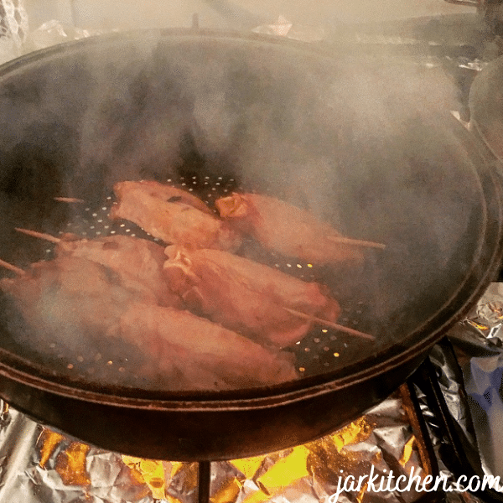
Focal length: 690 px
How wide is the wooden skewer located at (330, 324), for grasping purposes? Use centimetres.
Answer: 0.3 centimetres.
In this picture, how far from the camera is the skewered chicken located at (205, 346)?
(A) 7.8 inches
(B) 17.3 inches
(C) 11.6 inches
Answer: B
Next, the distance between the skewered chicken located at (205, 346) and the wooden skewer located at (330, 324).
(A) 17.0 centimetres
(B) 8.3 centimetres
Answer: B
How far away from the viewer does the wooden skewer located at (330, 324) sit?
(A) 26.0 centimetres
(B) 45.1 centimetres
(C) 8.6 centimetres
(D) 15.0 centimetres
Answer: B
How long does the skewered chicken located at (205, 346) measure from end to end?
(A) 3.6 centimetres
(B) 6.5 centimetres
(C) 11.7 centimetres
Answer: C
